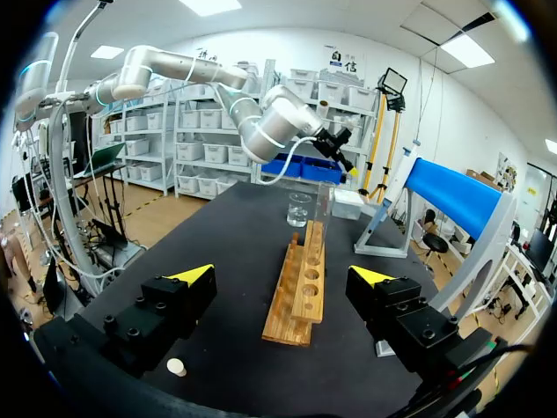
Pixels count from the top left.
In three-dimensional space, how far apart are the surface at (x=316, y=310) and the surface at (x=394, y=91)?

1.96 metres

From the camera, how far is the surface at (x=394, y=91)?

1.26 metres

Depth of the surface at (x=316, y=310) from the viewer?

0.19 metres

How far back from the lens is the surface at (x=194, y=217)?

0.51 metres

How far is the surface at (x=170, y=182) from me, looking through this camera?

2.46 metres

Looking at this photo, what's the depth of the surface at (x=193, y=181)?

2.18 metres

